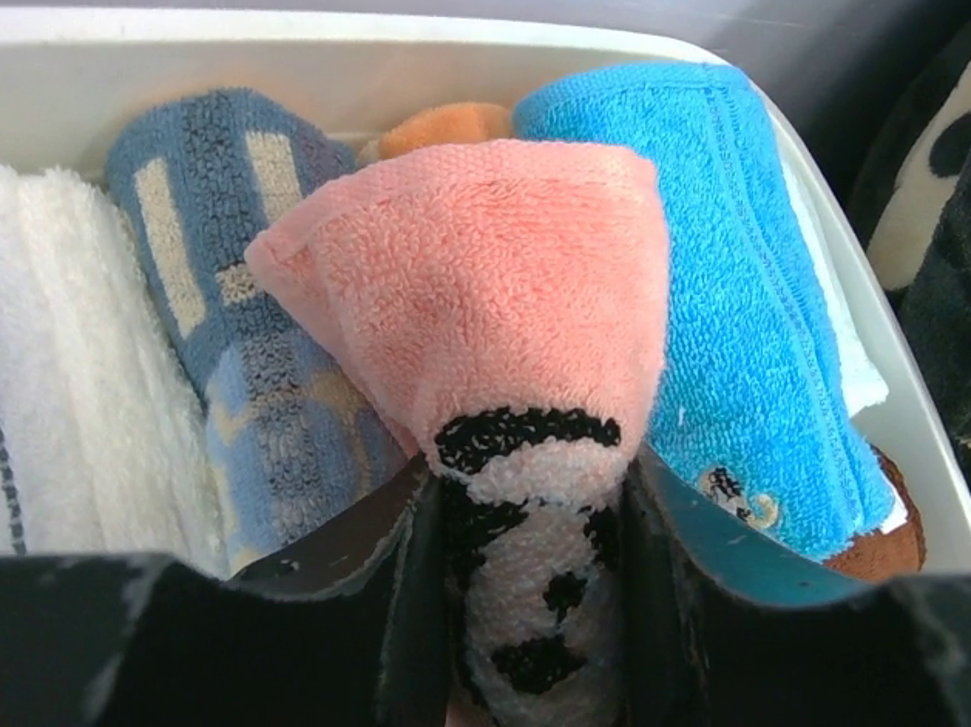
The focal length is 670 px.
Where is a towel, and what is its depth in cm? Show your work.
Position in the image: (466, 263)
Edges: (457, 145), (457, 673)
Size in the image = 673 - 145 = 528 px
True size ≈ 8.9 cm
Distance = focal length * true size / size in the image = 670 * 8.9 / 528 = 11.3 cm
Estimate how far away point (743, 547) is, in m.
0.083
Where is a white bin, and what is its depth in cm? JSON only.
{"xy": [11, 85], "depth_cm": 12.7}
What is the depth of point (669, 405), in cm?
15.2
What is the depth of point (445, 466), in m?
0.109
